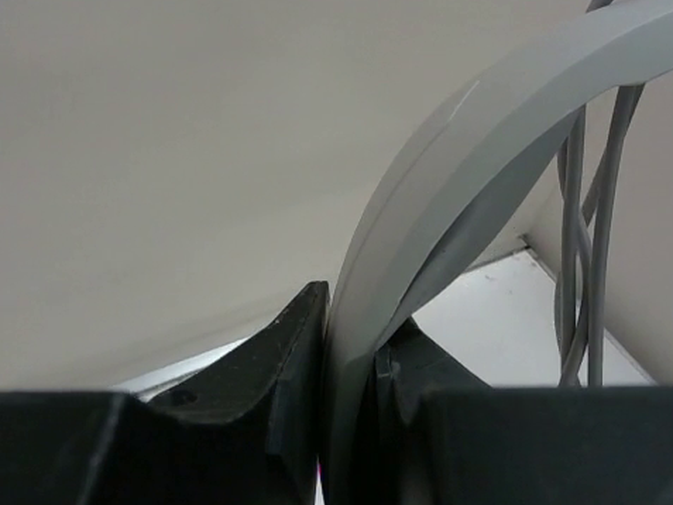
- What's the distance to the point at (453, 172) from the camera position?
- 9.3 cm
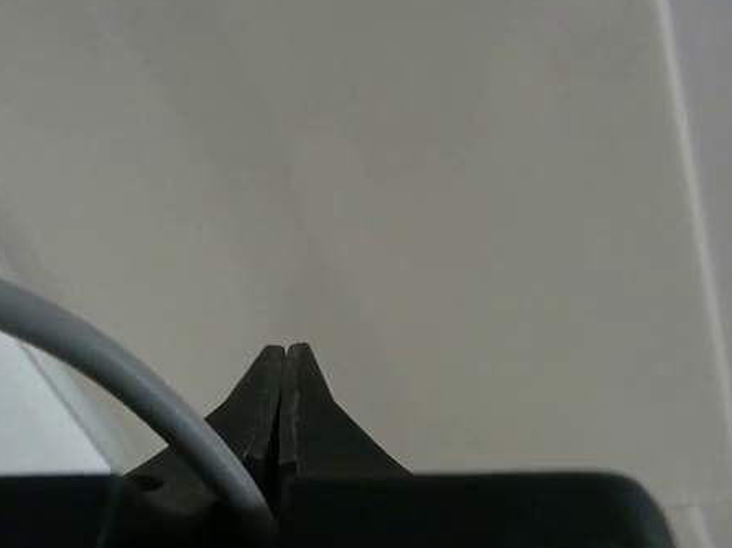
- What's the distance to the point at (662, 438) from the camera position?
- 55.9 cm
